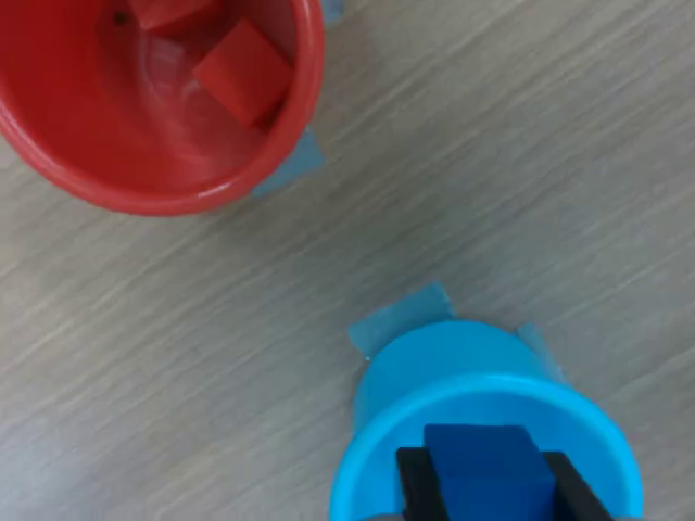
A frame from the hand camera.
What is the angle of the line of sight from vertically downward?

Roughly 15°.

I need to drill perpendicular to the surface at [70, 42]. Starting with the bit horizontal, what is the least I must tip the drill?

Roughly 3°.

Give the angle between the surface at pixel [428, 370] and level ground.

Roughly 81°.

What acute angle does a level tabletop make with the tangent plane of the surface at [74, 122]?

Roughly 84°.

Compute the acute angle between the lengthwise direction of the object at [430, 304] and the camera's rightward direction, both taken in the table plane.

Roughly 28°.

